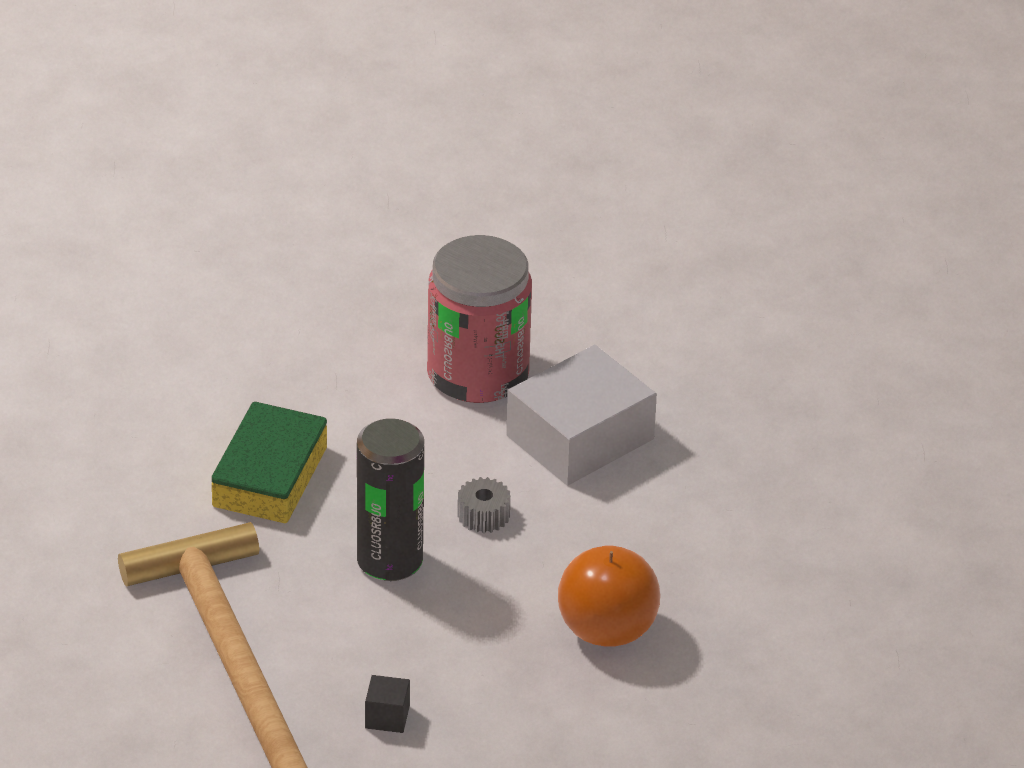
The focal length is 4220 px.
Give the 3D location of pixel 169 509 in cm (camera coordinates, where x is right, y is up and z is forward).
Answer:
(-27.8, -10.2, 343.2)

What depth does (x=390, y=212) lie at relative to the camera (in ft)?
12.237

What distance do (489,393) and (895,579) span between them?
1.261 ft

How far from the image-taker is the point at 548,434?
11.329ft

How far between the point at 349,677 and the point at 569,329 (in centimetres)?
46.0

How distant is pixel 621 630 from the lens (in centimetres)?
328.4

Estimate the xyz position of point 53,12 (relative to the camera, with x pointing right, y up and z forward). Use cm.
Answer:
(-42.8, 34.7, 394.3)

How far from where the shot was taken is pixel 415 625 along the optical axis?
3.337 m

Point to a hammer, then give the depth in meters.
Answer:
[221,623], 3.297 meters

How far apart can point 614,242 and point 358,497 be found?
18.84 inches

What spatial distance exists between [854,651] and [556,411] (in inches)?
12.85

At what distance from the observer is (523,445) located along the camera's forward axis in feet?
11.460

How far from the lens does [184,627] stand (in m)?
3.329

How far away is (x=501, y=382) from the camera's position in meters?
3.523

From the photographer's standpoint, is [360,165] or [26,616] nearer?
[26,616]

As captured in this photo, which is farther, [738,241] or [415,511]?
[738,241]

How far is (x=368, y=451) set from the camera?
10.799ft

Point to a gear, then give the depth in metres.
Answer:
[484, 505], 3.411 metres
